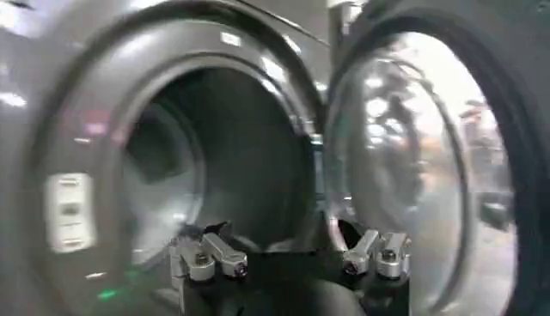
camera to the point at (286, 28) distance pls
58.5 centimeters
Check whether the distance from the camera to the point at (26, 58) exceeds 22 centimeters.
yes
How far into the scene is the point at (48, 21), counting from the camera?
31.4 centimeters
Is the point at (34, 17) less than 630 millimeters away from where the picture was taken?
yes
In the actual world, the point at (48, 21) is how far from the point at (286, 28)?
40.4 centimeters
